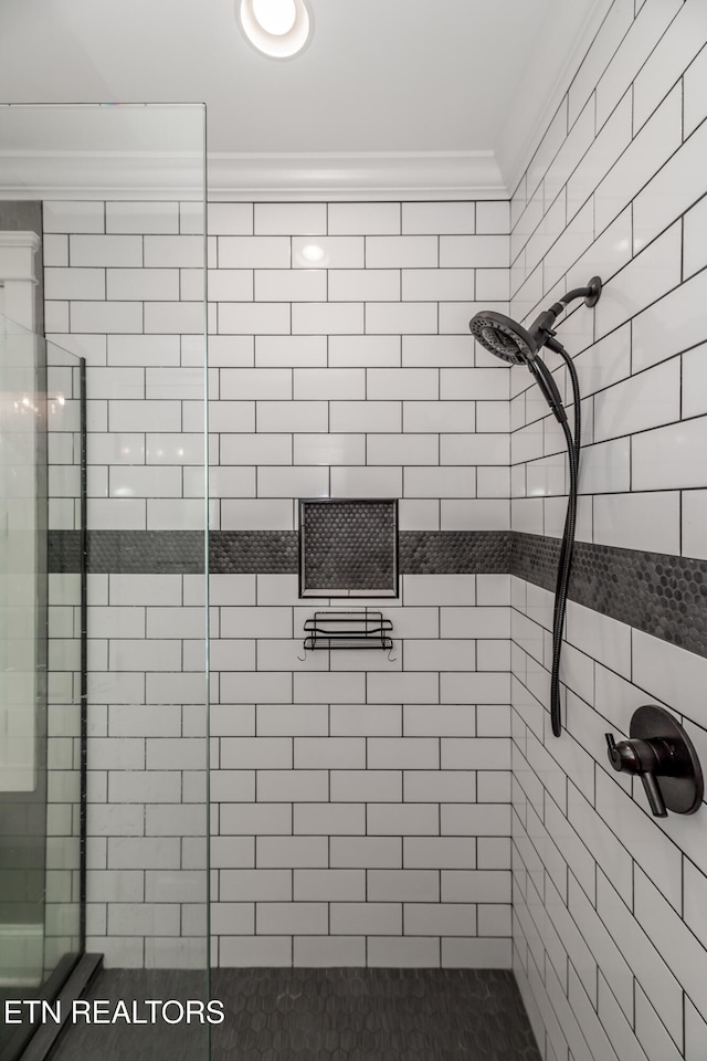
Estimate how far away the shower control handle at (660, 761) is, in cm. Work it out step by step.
Edge pixels: (630, 719), (700, 808)
True span ≈ 16.6 cm
Apparent span = √((700 - 630)² + (808 - 719)²) = 113 px
Focal length ≈ 580 px
Depth = focal length · true span / apparent span = 580 · 16.6 / 113 = 85.2 cm
